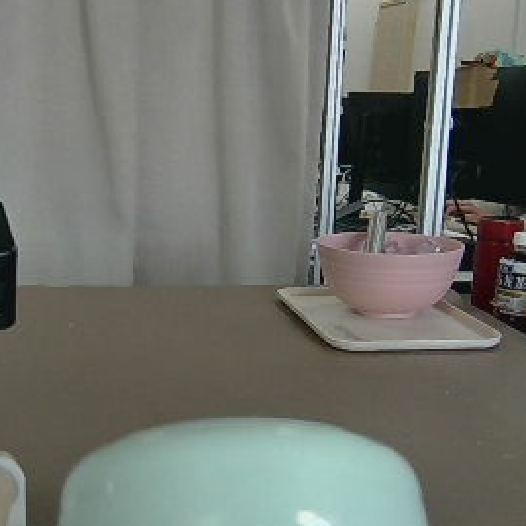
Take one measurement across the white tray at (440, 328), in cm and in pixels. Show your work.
Real size ~ 24.8 cm
Edges: (298, 314), (499, 337)
Size in the image = sqrt((499 - 298)**2 + (337 - 314)**2) = 202 px
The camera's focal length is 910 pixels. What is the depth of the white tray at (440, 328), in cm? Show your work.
Distance from the camera = focal length * real size / size in the image = 910 * 24.8 / 202 = 111.7 cm
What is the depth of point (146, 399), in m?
0.897
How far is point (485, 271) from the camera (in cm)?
131.2
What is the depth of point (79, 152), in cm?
191.7
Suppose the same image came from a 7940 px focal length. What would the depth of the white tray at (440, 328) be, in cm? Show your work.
Distance from the camera = focal length * real size / size in the image = 7940 * 24.8 / 202 = 974.8 cm
